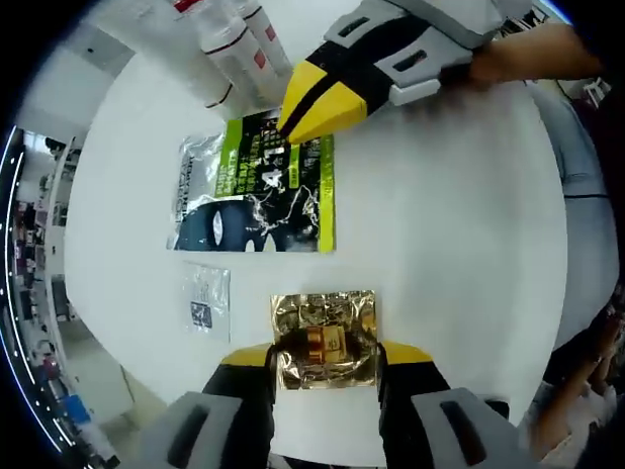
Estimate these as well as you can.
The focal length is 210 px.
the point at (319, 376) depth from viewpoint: 4 inches
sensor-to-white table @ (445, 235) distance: 5 inches
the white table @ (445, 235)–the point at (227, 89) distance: 8 inches
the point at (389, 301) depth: 5 inches
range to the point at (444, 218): 5 inches
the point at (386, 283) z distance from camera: 5 inches
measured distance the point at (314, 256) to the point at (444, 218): 4 inches
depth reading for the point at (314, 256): 6 inches
